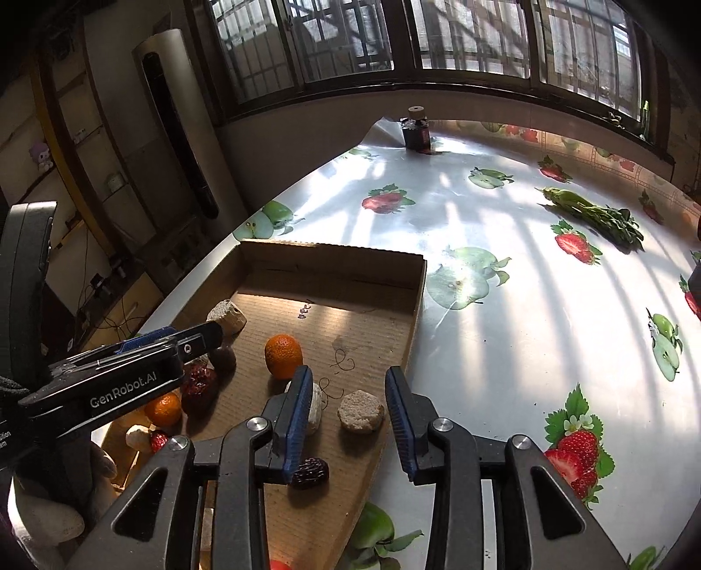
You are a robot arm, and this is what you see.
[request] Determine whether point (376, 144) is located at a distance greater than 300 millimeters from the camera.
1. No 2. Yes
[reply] 2
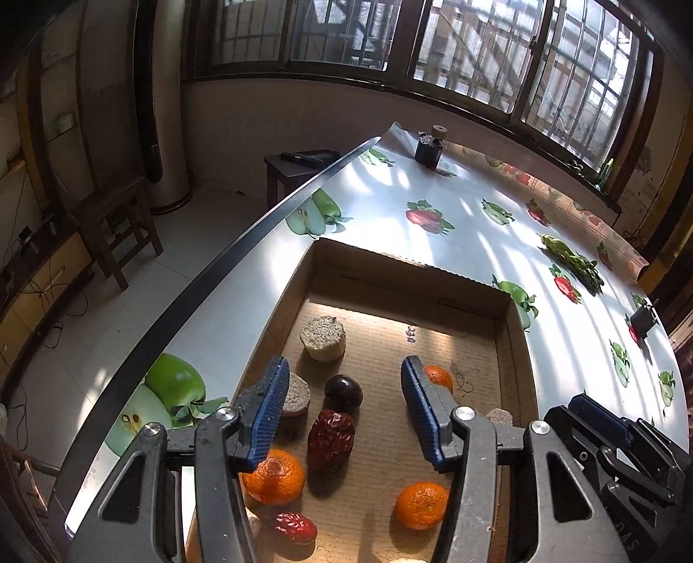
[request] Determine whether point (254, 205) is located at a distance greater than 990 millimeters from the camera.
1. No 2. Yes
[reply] 2
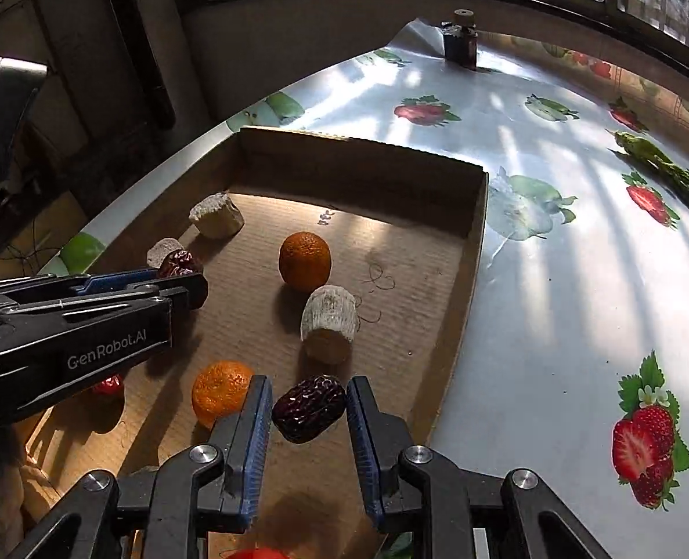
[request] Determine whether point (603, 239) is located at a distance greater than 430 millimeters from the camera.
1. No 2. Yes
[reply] 1
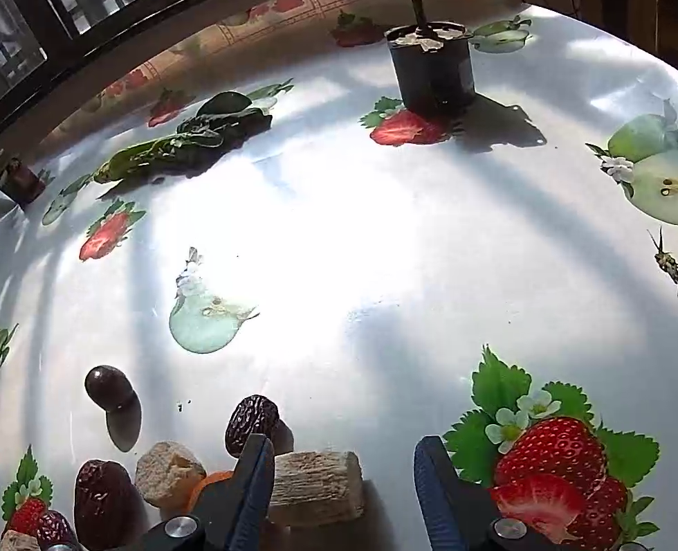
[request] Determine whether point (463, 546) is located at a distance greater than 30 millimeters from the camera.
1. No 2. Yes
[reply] 2
